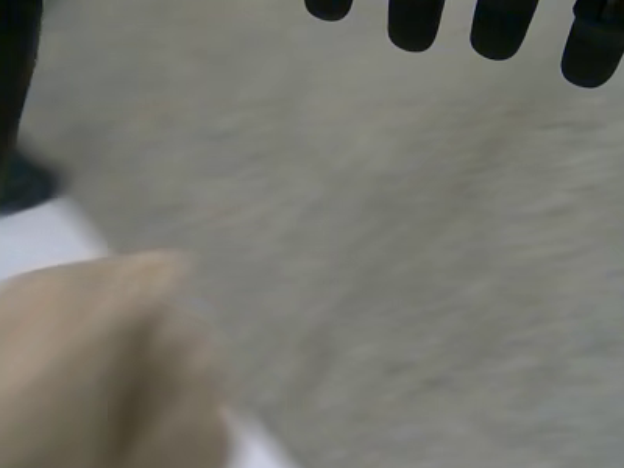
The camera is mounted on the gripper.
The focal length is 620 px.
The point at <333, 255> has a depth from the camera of 62.0 cm.
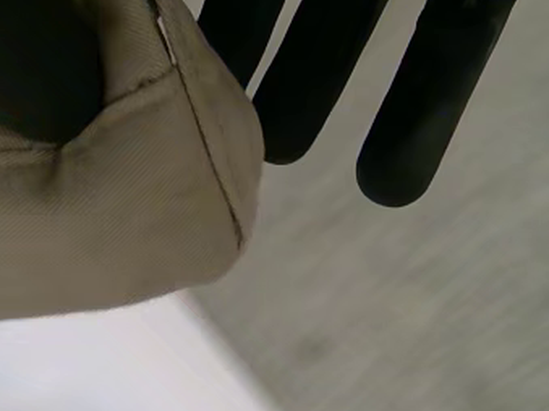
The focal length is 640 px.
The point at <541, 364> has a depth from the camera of 55.2 cm.
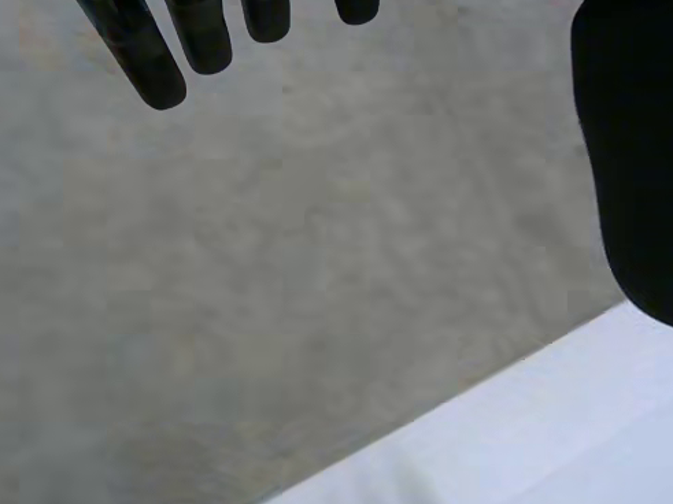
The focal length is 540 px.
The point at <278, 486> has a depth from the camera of 47.6 cm.
